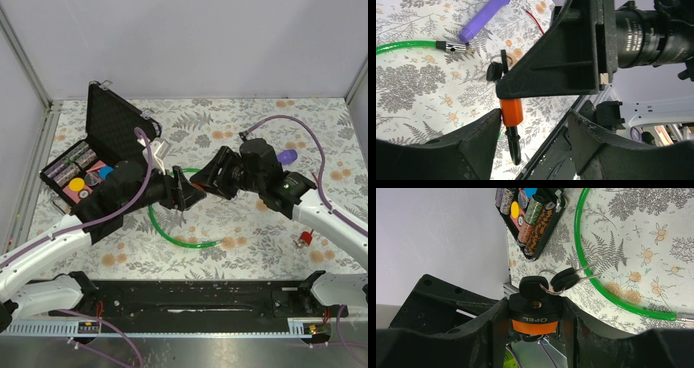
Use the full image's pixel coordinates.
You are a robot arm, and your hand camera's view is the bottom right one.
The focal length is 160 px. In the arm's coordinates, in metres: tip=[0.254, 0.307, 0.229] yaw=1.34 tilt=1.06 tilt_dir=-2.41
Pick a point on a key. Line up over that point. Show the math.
Key: at (529, 287)
Where the gripper would land: (647, 263)
Offset right in the picture: about 0.014 m, after correcting for the viewing angle (in raw pixels, the point is left of the landing spot)
Offset up in the picture: about 0.020 m, after correcting for the viewing angle (in raw pixels, the point is below the landing spot)
Picture right, in the arm's axes = (cos(yaw), sin(yaw)) = (cos(1.34), sin(1.34)) = (0.229, 0.973)
Picture up, in the arm's axes = (-sin(yaw), cos(yaw)) = (-0.973, 0.229)
Move = offset right * picture right + offset up * picture up = 0.014 * (0.229, 0.973) + 0.020 * (-0.973, 0.229) = (-0.016, 0.018) m
New position = tip + move = (0.254, 0.307) + (-0.016, 0.018) = (0.238, 0.325) m
Distance to move = sqrt((-0.016)^2 + 0.018^2) = 0.024 m
Already lined up (within 0.02 m)? 0.024 >= 0.02, so no
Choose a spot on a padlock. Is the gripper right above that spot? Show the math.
Padlock: at (535, 317)
Where the gripper would land: (647, 263)
Offset right in the picture: about 0.021 m, after correcting for the viewing angle (in raw pixels, the point is left of the landing spot)
Offset up in the picture: about -0.003 m
Picture right, in the arm's axes = (cos(yaw), sin(yaw)) = (cos(1.34), sin(1.34)) = (0.229, 0.973)
Picture up, in the arm's axes = (-sin(yaw), cos(yaw)) = (-0.973, 0.229)
Move = offset right * picture right + offset up * picture up = 0.021 * (0.229, 0.973) + (-0.003) * (-0.973, 0.229) = (0.008, 0.020) m
New position = tip + move = (0.254, 0.307) + (0.008, 0.020) = (0.262, 0.327) m
Distance to move = sqrt(0.008^2 + 0.020^2) = 0.022 m
Lined up (within 0.02 m)? 0.022 >= 0.02, so no
